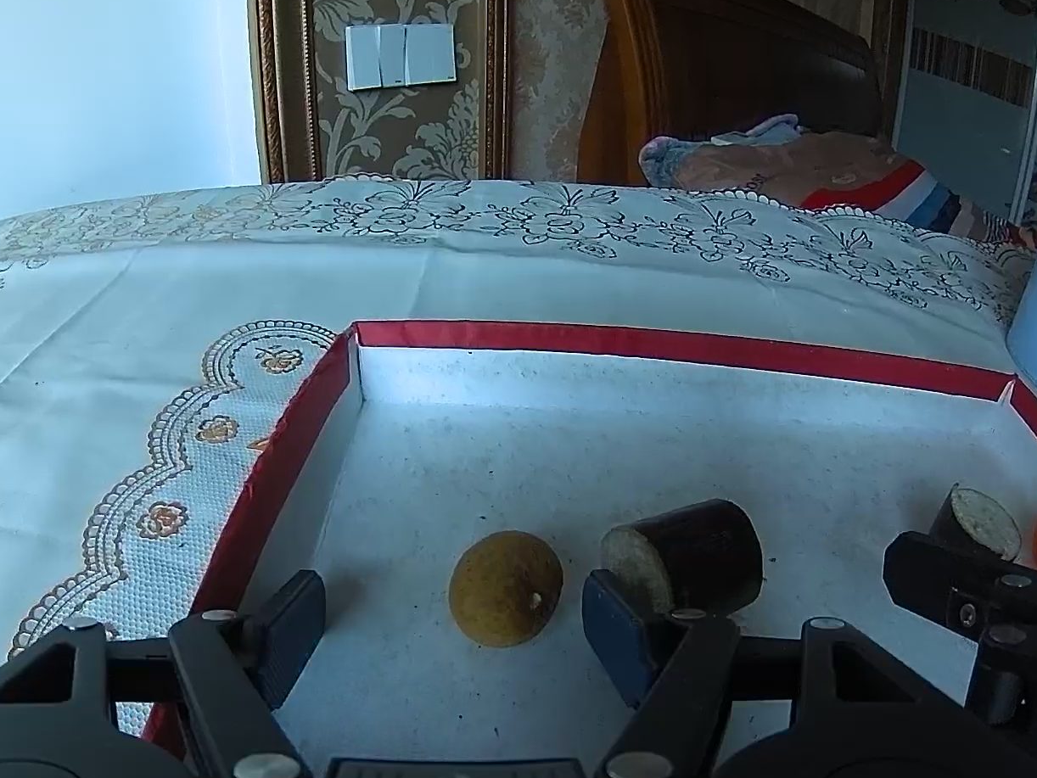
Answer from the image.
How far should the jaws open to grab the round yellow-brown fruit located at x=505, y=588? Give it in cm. 2.8 centimeters
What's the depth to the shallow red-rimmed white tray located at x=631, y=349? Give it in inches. 9.1 inches
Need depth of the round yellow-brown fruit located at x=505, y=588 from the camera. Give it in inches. 5.9 inches
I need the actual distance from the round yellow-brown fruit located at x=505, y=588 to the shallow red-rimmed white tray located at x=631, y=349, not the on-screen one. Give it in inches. 4.7 inches
